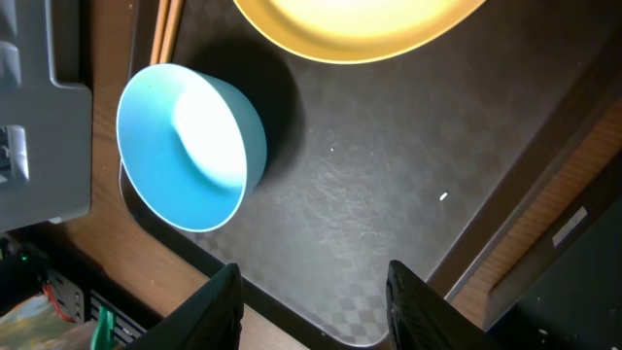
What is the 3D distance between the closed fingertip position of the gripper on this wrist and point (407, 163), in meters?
0.133

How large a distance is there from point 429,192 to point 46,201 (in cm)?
36.7

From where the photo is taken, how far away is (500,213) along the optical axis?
18.2cm

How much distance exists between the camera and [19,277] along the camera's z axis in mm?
404

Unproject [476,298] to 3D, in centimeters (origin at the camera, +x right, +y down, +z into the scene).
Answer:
(11.4, 8.5, 21.2)

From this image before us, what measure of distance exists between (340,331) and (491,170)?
18.0 cm

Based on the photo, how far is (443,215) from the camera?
0.204 metres

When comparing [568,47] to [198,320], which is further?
[568,47]

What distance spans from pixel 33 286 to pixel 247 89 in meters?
0.419

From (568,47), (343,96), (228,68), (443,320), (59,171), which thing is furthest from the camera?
(59,171)

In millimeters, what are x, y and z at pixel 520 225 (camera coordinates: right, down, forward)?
(127, 31, 188)

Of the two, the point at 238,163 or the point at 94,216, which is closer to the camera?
the point at 238,163

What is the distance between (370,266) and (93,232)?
0.347m

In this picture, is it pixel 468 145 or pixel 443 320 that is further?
pixel 468 145

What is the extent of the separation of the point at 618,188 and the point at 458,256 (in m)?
0.088

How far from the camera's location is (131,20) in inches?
9.62

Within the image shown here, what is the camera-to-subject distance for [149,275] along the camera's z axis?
36.7cm

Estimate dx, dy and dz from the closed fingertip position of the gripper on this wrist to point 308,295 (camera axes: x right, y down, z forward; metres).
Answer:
(0.001, 0.070, 0.177)

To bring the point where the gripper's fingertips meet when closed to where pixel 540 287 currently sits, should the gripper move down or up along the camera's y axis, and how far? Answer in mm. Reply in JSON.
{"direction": "down", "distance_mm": 35}

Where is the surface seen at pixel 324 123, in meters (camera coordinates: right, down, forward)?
(0.011, -0.034, 0.219)

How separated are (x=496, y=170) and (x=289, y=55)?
15.0cm

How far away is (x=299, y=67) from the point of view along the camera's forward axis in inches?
8.45

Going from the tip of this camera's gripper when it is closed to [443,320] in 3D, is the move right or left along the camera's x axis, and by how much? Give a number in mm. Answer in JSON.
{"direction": "right", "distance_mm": 27}

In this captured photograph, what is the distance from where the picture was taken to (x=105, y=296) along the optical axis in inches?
15.37

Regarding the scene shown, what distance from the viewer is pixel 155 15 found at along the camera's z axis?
0.243 meters

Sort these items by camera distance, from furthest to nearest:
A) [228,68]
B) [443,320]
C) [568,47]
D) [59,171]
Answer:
[59,171] → [228,68] → [568,47] → [443,320]

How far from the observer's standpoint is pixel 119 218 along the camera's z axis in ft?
1.168
